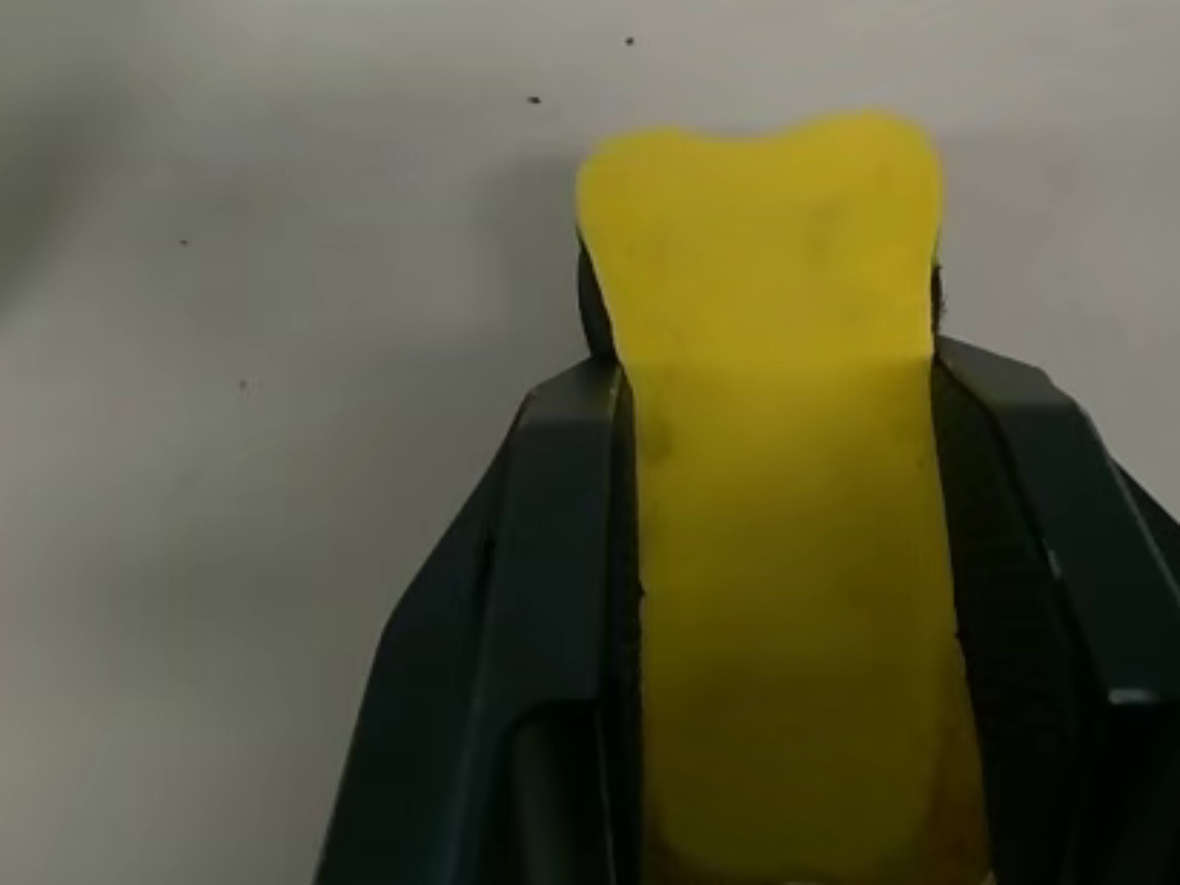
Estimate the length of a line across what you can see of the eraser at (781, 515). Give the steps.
Actual size ≈ 6.1 cm
Endpoints: (756, 139), (807, 884)
Size in pixels = √((807 − 756)² + (884 − 139)²) = 747 px
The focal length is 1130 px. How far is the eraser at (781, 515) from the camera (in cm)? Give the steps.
Distance = focal length × actual size / size in pixels = 1130 × 6.1 / 747 = 9.2 cm
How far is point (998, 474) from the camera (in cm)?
7.5
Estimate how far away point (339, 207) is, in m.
0.119
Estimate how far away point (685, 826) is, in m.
0.079
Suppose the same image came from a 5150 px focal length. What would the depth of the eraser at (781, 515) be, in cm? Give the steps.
Distance = focal length × actual size / size in pixels = 5150 × 6.1 / 747 = 42.1 cm
